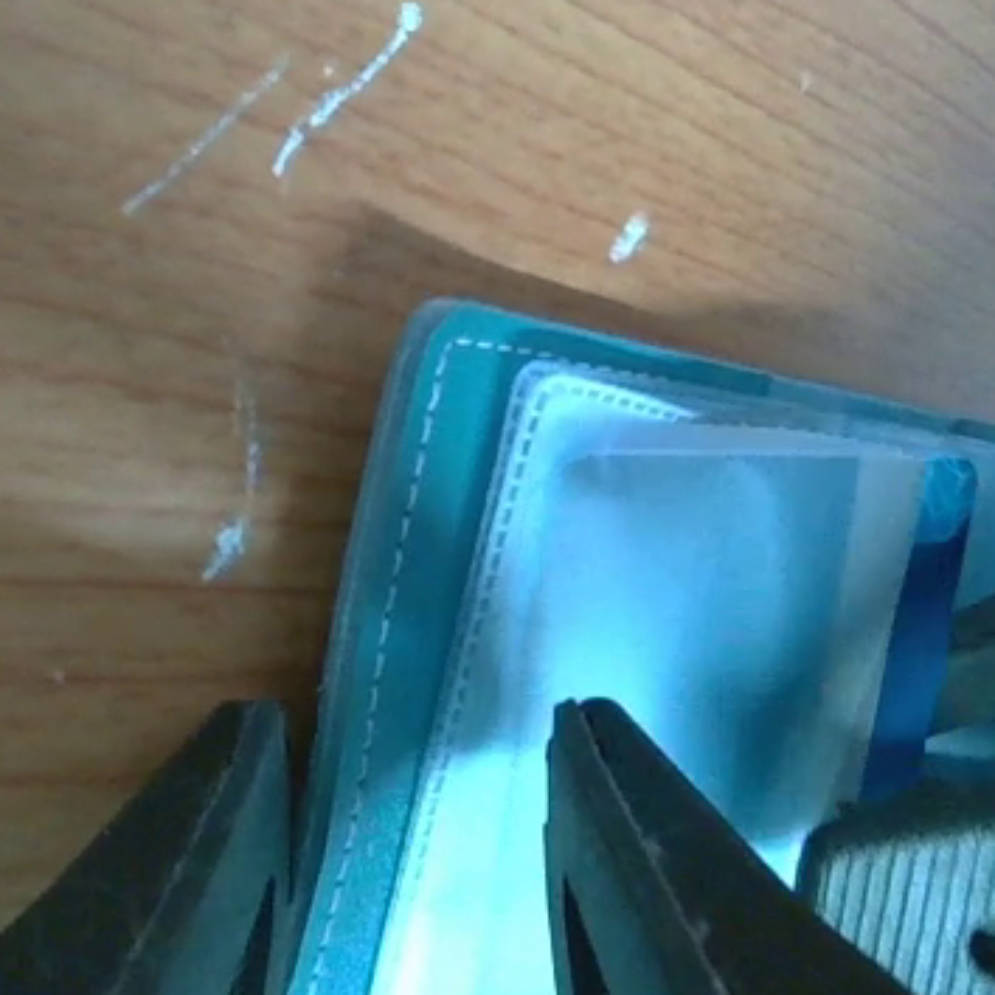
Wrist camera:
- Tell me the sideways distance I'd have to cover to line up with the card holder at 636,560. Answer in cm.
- 2.1 centimetres right
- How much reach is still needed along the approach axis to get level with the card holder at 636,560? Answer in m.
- 0.017 metres
